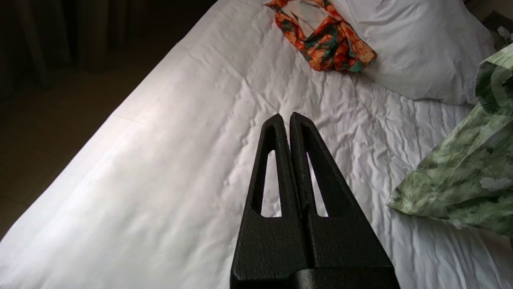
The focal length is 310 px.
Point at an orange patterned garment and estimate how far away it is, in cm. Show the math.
Position in the image: (325, 39)
Endpoints: (298, 50), (340, 14)
Size in the image = sqrt((340 - 298)^2 + (50 - 14)^2) = 55 px
Real size: about 20.2 cm
Distance = focal length * real size / size in the image = 310 * 20.2 / 55 = 113.9 cm
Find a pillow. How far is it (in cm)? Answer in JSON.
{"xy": [411, 25], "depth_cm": 106.4}
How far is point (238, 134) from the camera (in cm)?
77.0
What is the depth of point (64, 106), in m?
1.240
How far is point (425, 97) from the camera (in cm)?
120.1
